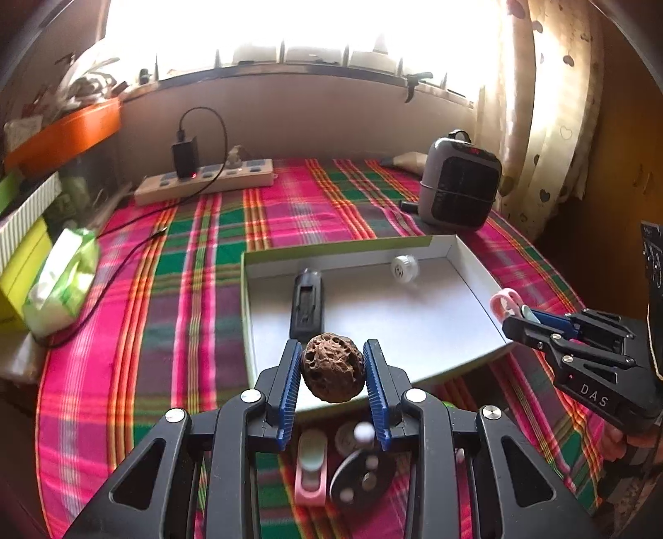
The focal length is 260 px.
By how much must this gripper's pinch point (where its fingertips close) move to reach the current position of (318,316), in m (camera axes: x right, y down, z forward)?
(-0.010, -0.008, 0.066)

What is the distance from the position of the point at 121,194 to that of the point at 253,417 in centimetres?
56.9

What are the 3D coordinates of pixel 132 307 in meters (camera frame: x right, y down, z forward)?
(-0.205, 0.026, 0.204)

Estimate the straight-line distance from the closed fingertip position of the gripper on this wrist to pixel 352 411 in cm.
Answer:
5.7

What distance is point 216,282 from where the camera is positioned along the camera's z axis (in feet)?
0.780

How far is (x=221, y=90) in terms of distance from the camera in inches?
14.92

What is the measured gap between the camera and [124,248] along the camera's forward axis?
0.261 m

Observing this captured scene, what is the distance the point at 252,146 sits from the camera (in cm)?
48.1

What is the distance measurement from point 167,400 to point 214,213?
263 mm

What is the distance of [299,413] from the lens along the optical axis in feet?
0.423

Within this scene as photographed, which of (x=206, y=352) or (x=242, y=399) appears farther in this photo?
(x=206, y=352)

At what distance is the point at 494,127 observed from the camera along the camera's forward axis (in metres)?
0.427

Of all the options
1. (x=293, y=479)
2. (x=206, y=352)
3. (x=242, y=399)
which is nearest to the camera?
(x=242, y=399)

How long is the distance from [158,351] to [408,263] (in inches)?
9.76

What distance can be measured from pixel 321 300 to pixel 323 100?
477 mm

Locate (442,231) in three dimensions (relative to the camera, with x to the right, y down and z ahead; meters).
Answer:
(0.164, -0.074, 0.347)

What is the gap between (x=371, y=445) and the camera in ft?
0.437

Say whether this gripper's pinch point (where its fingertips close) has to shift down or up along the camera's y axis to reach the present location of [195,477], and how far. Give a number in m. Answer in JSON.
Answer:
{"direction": "down", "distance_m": 0.025}

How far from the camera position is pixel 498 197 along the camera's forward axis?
1.539 feet

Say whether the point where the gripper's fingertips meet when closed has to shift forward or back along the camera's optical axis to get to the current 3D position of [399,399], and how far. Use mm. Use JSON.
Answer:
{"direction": "back", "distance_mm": 55}

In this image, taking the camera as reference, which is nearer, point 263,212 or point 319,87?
point 263,212

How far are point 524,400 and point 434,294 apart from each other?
0.149 metres

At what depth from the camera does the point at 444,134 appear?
22.43 inches

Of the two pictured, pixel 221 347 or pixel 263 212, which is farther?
pixel 263 212

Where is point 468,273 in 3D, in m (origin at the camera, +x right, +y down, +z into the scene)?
(0.158, -0.010, 0.266)

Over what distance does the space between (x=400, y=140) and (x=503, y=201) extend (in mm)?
293

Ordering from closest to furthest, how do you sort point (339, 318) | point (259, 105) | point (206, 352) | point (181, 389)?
point (181, 389) < point (206, 352) < point (339, 318) < point (259, 105)
